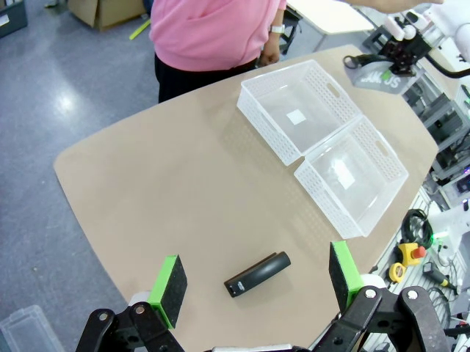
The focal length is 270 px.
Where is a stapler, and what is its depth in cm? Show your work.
Pixel: (257, 273)
Endpoints: (253, 265), (263, 282)
Span in pixels = sqrt((263 - 253)^2 + (282 - 265)^2) = 20 px
Actual span: about 3.4 cm
Depth = focal length * actual span / span in pixels = 270 * 3.4 / 20 = 45.9 cm
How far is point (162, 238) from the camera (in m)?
0.453
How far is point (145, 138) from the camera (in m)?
0.522
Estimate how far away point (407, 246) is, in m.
0.740
